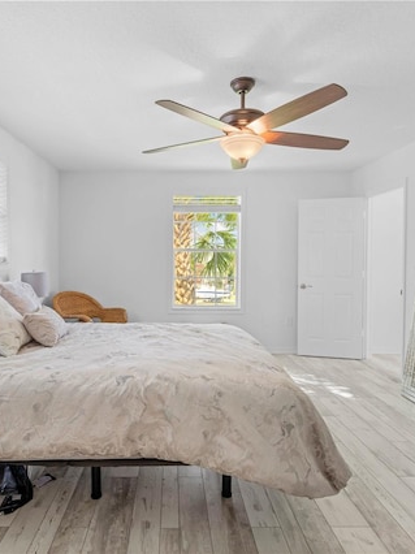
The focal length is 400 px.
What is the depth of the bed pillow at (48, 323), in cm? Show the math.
Opposite edges: (25, 314), (56, 345)
Physical span: about 28.1 cm
Span in the image = sqrt((56 - 25)^2 + (345 - 314)^2) = 44 px
Distance = focal length * physical span / span in the image = 400 * 28.1 / 44 = 255.5 cm
